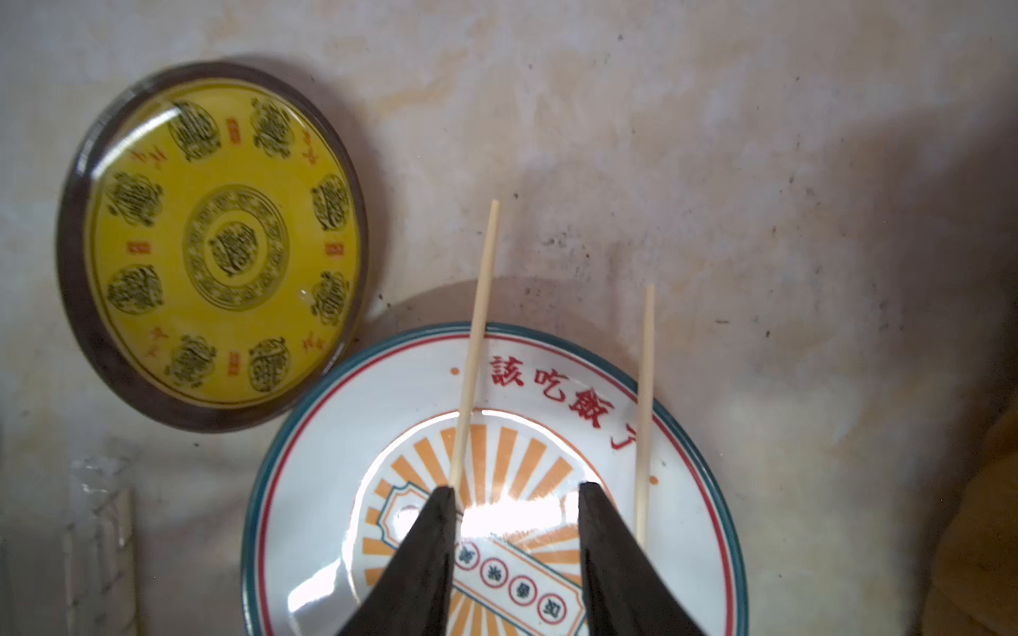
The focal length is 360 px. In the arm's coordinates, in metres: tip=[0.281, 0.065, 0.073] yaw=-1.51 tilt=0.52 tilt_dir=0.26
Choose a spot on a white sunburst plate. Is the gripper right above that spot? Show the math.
White sunburst plate: pixel (330, 439)
Spot straight below the gripper: (530, 442)
Error right in the picture ≈ -0.091 m
Error up in the picture ≈ -0.001 m
Picture right, in the arm's axes = (cos(yaw), sin(yaw)) = (cos(-1.51), sin(-1.51)) = (0.061, -0.998)
Picture up, in the arm's axes = (-sin(yaw), cos(yaw)) = (0.998, 0.061)
Move = error right × picture right + error up × picture up = -0.091 × (0.061, -0.998) + (-0.001) × (0.998, 0.061) = (-0.007, 0.091) m
New position = tip + move = (0.281, 0.065) + (-0.007, 0.091) = (0.274, 0.156) m
Distance to move = √((-0.007)² + 0.091²) = 0.091 m
Lined up (within 0.02 m)? 0.091 ≥ 0.02, so no
